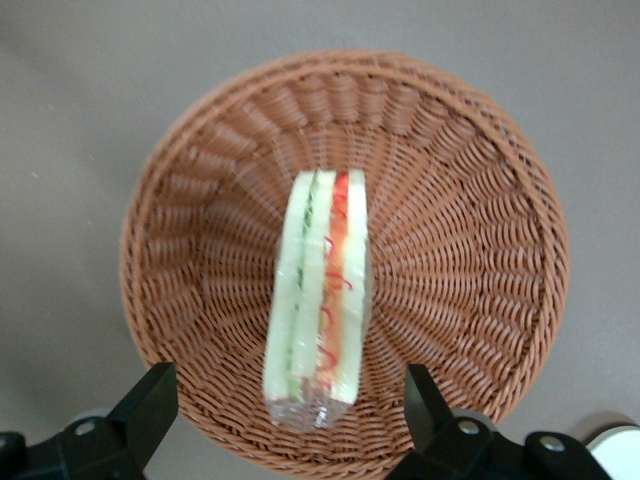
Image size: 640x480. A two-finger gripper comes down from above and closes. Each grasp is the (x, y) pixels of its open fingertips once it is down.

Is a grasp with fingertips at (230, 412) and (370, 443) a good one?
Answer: No

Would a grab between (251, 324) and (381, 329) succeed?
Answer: Yes

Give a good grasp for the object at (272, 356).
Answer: [[239, 343], [393, 309]]

